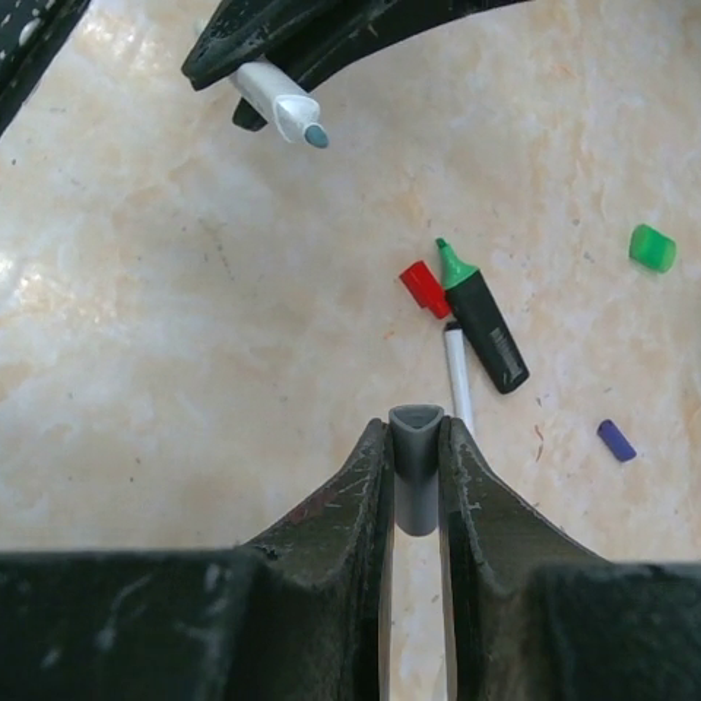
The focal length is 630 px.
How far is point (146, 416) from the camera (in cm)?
28.1
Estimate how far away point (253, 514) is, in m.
0.302
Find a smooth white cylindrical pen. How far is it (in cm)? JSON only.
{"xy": [456, 349], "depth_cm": 36.1}
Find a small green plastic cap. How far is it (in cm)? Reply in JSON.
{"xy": [653, 249], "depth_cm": 44.9}
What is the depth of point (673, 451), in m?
0.464
